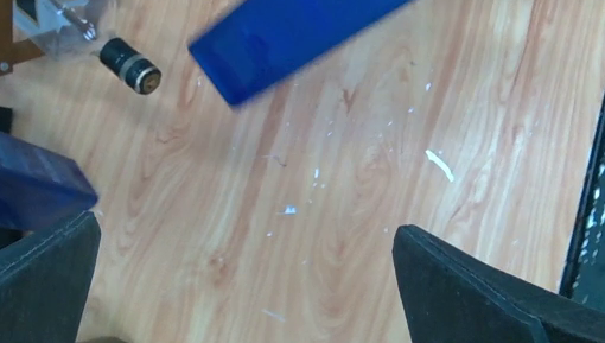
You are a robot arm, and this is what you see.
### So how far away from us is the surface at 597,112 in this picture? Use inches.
17.7 inches.

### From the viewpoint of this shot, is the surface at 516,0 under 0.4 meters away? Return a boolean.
False

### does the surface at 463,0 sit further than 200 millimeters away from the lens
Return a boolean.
True

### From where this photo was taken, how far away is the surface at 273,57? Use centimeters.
30.9 centimeters.

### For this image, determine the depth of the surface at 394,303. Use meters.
0.442 meters.

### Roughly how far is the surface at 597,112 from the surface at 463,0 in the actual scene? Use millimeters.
148 millimeters.

